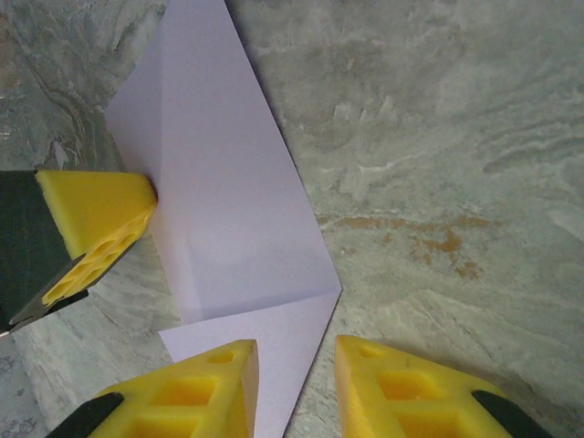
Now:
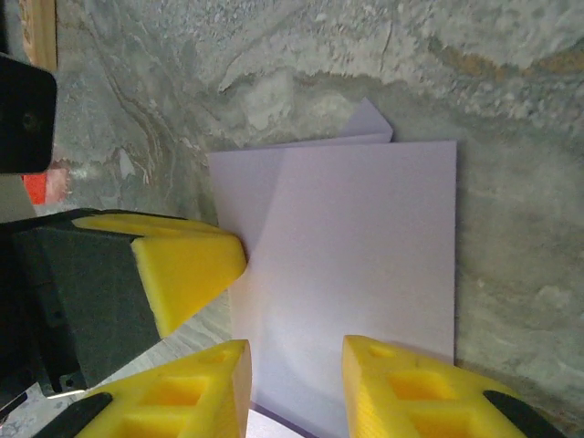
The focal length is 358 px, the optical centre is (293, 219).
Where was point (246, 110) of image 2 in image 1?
[133, 57]
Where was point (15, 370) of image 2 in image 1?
out of view
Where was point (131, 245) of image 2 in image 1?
[36, 175]
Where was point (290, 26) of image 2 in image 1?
out of view
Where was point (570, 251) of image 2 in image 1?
[341, 67]
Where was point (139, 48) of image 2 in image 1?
[53, 38]
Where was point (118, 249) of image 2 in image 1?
[23, 181]
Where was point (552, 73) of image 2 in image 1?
out of view
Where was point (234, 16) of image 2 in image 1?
out of view
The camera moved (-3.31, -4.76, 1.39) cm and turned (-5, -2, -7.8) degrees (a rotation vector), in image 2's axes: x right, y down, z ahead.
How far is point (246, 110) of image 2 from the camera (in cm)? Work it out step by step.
Match in image 1: (133, 57)
Lens distortion: small
Corrected for the turn = (133, 57) rotated by (5, 2, 7.8) degrees = (167, 0)
Parallax in y = 0 − 110 = -110 px
Pixels from centre = 0 − 219 = -219 px
Depth = (focal length × move down − pixels from centre × move ahead) / parallax = (358 × (-4.76) − (-219) × 1.39) / (-110) = (-1704.08 − (-304.41)) / (-110) = -1399.67 / (-110) = 12.7 cm
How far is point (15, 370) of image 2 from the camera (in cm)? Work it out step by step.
Match in image 1: out of view, so can't triangulate
Depth ≈ 12.5 cm
